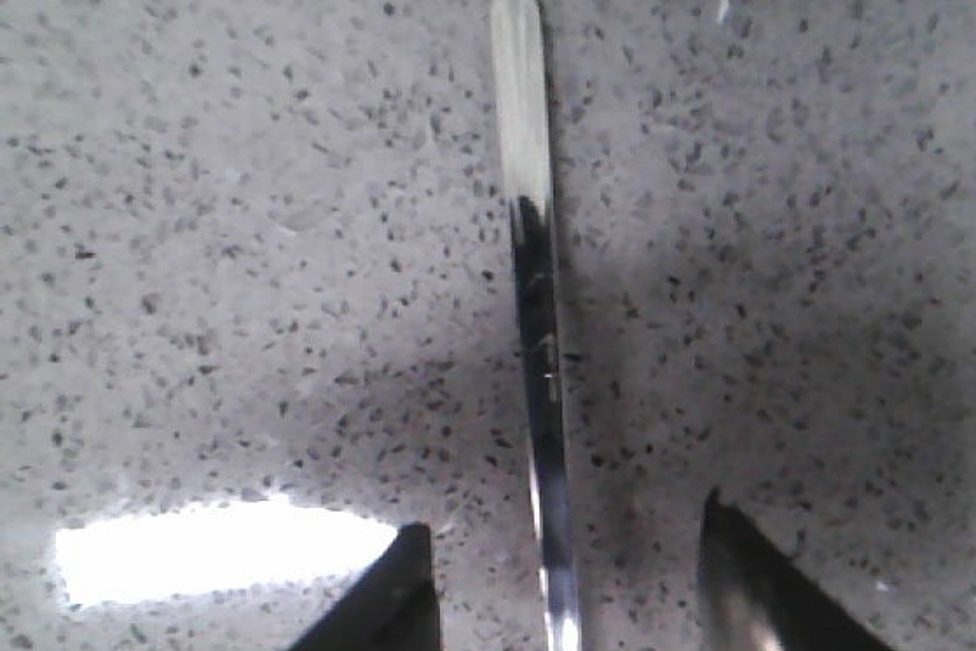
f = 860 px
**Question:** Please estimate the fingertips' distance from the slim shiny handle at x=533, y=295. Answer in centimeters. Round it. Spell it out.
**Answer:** five centimetres

